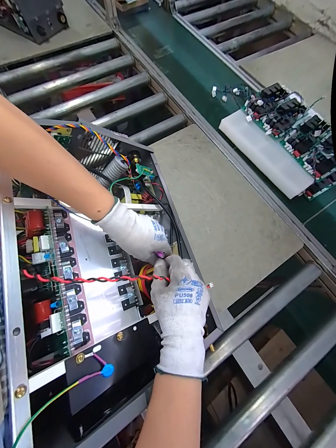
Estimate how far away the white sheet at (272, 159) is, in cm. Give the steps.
Opposite edges: (228, 115), (304, 191)
Real size ≈ 36.9 cm
Size in the image = √((304 − 228)² + (191 − 115)²) = 107 px
Focal length ≈ 170 px
Distance from the camera = focal length × real size ÷ size in the image = 170 × 36.9 ÷ 107 = 58.6 cm
